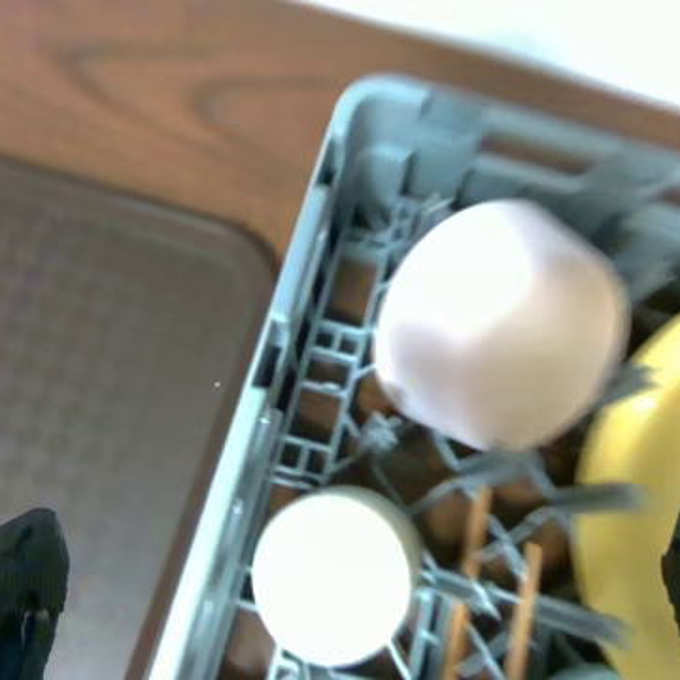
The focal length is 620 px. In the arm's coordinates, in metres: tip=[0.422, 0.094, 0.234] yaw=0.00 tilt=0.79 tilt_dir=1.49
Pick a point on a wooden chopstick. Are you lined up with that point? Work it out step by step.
Wooden chopstick: pixel (480, 509)
Where the gripper would land if lowered vertically: (324, 565)
Error right in the image ≈ 0.081 m
Error up in the image ≈ 0.028 m
Image right, in the arm's axes = (cos(yaw), sin(yaw)) = (cos(0.00), sin(0.00)) = (1.000, 0.000)
Image up, in the arm's axes = (-sin(yaw), cos(yaw)) = (0.000, 1.000)
Move = error right * image right + error up * image up = 0.081 * (1.000, 0.000) + 0.028 * (0.000, 1.000) = (0.081, 0.028) m
Target = tip + move = (0.422, 0.094) + (0.081, 0.028) = (0.503, 0.122) m
Length of the move = sqrt(0.081^2 + 0.028^2) = 0.086 m
Lined up (within 0.02 m)? 0.086 >= 0.02, so no
